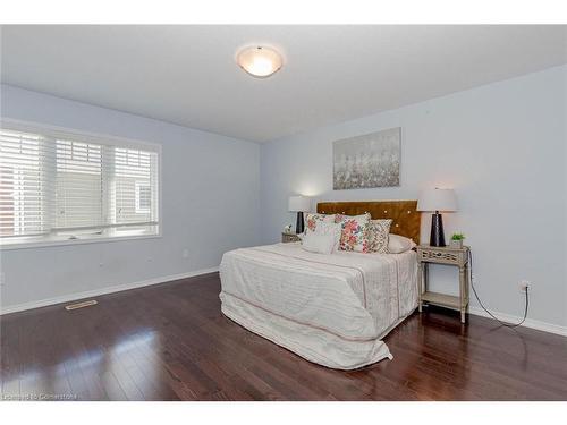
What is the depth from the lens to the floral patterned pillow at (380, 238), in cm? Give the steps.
Edges: (381, 219), (378, 253)
Real size parallel to the image plane: about 38.9 cm
Apparent size = sqrt((381 - 378)^2 + (253 - 219)^2) = 34 px
Focal length: about 270 px
Depth = focal length * real size / apparent size = 270 * 38.9 / 34 = 308.9 cm
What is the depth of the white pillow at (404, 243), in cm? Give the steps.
Edges: (388, 244), (416, 244)
Real size parallel to the image plane: about 31.7 cm
Apparent size = 416 - 388 = 28 px
Depth = focal length * real size / apparent size = 270 * 31.7 / 28 = 305.7 cm
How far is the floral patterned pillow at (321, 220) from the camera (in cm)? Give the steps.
Edges: (304, 222), (334, 223)
Real size parallel to the image plane: about 39.4 cm
Apparent size = sqrt((334 - 304)^2 + (223 - 222)^2) = 30 px
Depth = focal length * real size / apparent size = 270 * 39.4 / 30 = 354.6 cm
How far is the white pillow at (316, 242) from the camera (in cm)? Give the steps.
Edges: (301, 241), (336, 244)
Real size parallel to the image plane: about 38.7 cm
Apparent size = sqrt((336 - 301)^2 + (244 - 241)^2) = 35 px
Depth = focal length * real size / apparent size = 270 * 38.7 / 35 = 298.5 cm
